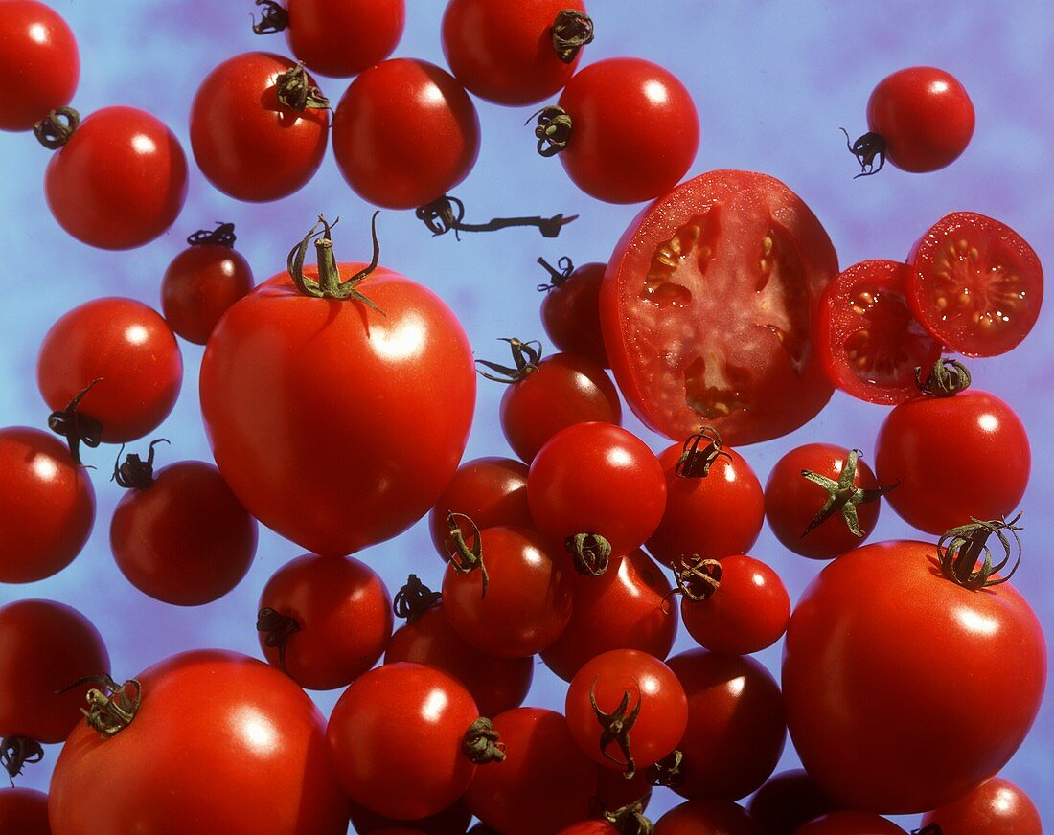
i need the depth for the tomato slice at (719, 309)
Use inches.

14.4

Find out if pixel (142, 540) is farther than 9 in from the camera
Return a boolean.

True

Give me the range from the camera to pixel (661, 686). Use inches.

11.6

